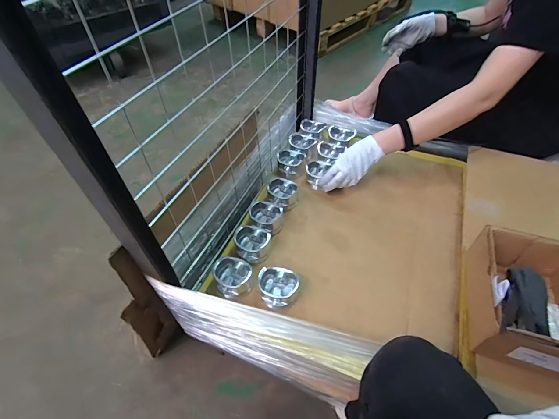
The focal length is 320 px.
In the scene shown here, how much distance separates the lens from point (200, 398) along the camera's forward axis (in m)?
0.747

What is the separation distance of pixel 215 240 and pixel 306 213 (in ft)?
0.734

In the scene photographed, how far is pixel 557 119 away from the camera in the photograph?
2.942 ft

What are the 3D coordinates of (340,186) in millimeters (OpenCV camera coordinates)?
(150, -57, 768)

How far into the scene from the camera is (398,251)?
686 mm

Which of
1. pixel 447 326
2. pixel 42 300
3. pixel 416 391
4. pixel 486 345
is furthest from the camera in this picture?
pixel 42 300

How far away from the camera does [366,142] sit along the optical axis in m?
0.748

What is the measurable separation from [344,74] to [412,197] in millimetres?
1228

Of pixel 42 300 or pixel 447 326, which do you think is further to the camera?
pixel 42 300

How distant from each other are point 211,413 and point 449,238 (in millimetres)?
663

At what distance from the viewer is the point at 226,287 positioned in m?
0.608

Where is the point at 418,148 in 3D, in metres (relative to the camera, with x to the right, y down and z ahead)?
(0.399, -0.174, 0.905)

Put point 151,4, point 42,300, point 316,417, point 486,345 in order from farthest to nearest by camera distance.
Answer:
point 151,4 → point 42,300 → point 316,417 → point 486,345

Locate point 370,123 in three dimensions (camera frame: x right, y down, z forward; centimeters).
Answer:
(26.7, -25.2, 92.8)

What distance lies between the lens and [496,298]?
44.8cm

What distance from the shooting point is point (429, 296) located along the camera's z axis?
61.2cm

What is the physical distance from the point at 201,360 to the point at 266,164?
52.6cm

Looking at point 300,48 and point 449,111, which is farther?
point 300,48

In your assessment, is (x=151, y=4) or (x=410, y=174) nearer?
(x=410, y=174)

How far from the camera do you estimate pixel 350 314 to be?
61.0 cm

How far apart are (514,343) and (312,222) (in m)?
0.417

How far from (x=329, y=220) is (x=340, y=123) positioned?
1.158ft

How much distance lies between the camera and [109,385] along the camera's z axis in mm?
772
